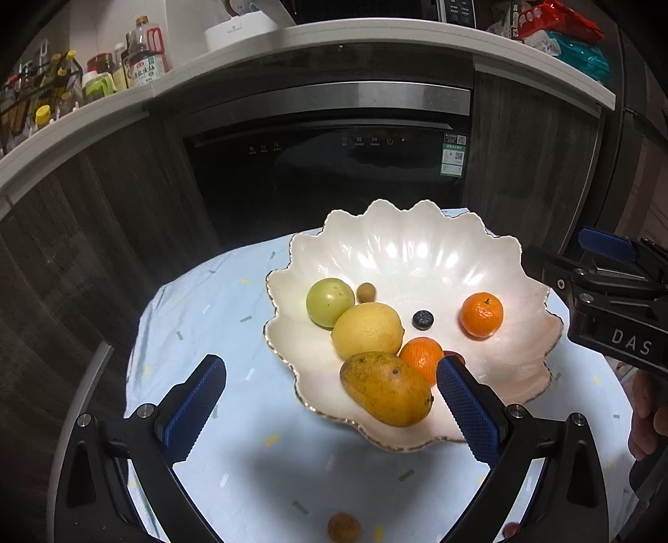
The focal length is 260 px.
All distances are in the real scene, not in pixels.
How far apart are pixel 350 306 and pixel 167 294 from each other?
0.897ft

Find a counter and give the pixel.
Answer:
(375, 33)

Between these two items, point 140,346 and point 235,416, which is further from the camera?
point 140,346

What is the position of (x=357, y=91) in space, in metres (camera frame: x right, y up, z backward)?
(0.045, 0.324, -0.342)

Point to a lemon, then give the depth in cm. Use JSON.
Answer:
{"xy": [368, 329], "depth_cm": 20.0}

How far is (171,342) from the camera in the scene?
267 mm

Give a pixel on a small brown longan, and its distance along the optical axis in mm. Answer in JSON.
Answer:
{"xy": [366, 292], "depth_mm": 269}

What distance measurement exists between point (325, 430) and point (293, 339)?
0.086m

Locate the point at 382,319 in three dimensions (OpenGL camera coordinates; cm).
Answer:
(4.2, -2.8, -20.6)

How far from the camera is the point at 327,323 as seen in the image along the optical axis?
0.246 metres

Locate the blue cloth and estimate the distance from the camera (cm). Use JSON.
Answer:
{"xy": [200, 317], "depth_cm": 29.5}

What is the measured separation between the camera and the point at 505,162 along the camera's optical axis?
0.367 m

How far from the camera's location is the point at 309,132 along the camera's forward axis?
0.414 meters

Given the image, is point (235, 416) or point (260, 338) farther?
point (260, 338)

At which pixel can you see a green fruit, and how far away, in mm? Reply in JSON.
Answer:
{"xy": [329, 301], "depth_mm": 237}

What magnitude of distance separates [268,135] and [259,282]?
0.984ft

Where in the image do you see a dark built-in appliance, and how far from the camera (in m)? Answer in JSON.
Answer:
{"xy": [329, 166], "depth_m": 0.461}

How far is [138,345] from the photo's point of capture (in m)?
0.259

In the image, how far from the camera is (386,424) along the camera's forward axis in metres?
0.165

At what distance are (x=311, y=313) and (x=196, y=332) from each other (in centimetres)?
15.0

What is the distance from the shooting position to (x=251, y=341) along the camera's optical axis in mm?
268

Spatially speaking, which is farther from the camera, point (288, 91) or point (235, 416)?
point (288, 91)

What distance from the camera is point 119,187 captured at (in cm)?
34.5
